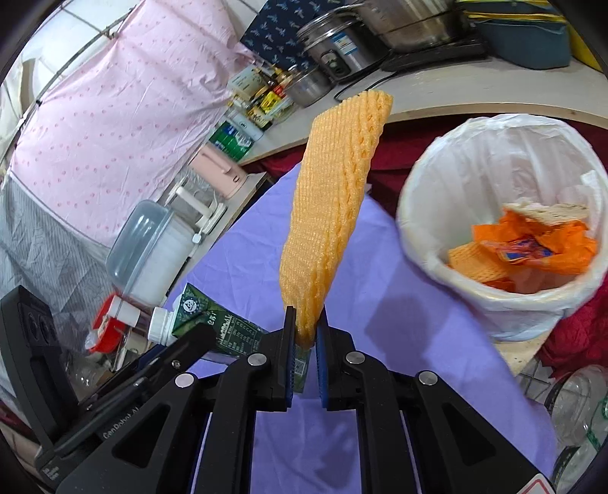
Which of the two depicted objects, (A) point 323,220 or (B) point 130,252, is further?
(B) point 130,252

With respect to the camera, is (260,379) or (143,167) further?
(143,167)

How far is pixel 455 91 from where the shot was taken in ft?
0.820

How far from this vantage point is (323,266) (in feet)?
0.320

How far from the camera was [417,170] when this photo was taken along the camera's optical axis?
246mm

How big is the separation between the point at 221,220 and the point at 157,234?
0.258 m

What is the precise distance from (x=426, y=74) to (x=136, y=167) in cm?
110.9

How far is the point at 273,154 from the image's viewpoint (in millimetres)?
813

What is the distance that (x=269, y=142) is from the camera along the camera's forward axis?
797 millimetres

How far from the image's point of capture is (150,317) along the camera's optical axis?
76.1 centimetres

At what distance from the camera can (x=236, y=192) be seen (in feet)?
3.027

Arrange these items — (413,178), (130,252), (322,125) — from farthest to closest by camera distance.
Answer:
(130,252), (413,178), (322,125)

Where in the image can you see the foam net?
(334, 201)

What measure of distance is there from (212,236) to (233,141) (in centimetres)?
45.6

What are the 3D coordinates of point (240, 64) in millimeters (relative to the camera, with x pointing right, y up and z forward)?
(-358, 1052, 940)

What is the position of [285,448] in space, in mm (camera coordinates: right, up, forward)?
(-21, -201, 183)

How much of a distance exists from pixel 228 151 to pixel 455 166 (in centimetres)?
95.9

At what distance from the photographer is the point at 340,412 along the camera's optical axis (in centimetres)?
17.9
